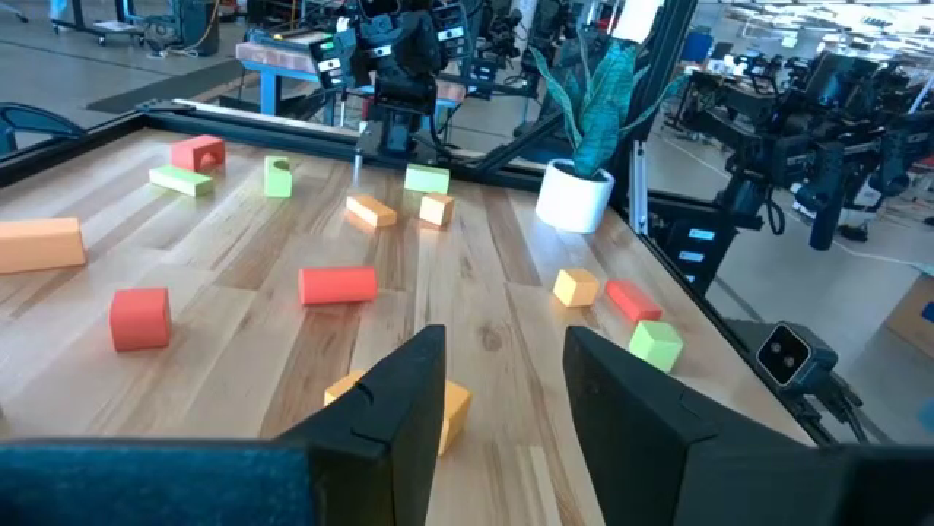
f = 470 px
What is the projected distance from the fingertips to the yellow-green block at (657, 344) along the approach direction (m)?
0.256 m
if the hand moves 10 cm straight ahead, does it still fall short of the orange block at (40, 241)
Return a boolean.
true
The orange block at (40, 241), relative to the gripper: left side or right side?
left
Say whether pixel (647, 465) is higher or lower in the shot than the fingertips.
lower
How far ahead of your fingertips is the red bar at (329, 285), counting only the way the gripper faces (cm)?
26.4 cm
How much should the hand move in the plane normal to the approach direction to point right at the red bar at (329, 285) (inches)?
5.0 in left; 3.6 in down
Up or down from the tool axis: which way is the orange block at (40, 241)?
down
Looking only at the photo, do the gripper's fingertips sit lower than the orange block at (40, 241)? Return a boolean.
true
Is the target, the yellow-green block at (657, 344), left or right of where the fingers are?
right
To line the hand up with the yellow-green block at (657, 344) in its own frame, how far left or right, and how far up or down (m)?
0.147 m right; 0.141 m down
